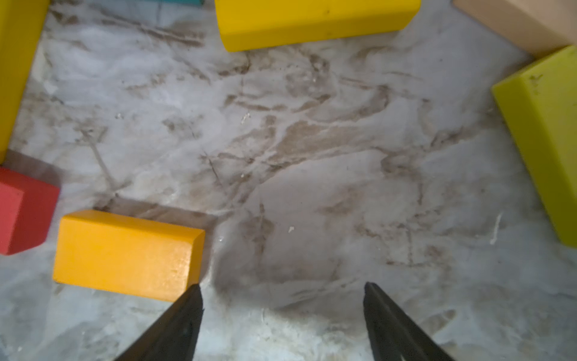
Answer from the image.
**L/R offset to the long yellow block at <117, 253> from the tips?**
75 millimeters left, approximately.

